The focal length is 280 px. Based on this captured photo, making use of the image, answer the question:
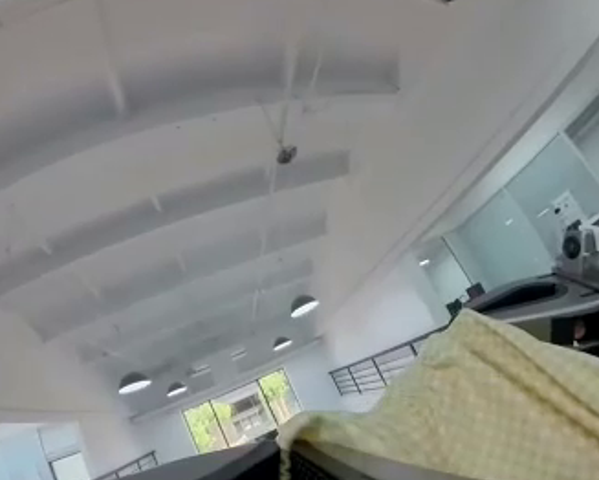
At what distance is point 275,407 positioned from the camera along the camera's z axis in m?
6.31

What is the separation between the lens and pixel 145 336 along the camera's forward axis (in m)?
5.10

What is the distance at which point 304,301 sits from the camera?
484.2 centimetres

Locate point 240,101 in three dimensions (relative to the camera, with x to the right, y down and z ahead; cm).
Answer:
(-54.8, -137.2, 264.6)

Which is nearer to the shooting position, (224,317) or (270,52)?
(270,52)

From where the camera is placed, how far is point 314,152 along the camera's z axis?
404.7 centimetres

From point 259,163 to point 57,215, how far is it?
8.389 ft

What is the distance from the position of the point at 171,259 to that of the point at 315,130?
9.710ft

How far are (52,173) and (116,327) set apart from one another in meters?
3.62

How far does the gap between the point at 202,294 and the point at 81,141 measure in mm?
3803

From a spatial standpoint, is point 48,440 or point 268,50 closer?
point 268,50

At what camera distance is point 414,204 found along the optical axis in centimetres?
386.6

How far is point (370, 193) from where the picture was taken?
15.224 ft

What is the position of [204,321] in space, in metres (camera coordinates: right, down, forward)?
(-2.195, 1.823, 5.897)

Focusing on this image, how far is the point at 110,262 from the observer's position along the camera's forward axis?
3.58 m

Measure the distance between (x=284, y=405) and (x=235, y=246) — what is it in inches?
178.57

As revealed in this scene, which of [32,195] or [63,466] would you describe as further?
[63,466]

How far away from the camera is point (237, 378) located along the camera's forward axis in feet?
21.36

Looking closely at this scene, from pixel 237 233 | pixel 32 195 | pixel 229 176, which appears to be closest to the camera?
pixel 32 195

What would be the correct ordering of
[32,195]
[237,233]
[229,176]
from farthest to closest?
[237,233], [229,176], [32,195]

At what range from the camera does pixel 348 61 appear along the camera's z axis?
2845 millimetres

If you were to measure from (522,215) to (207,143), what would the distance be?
4.76 metres

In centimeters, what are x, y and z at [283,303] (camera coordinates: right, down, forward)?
(-42.7, 164.8, 709.2)
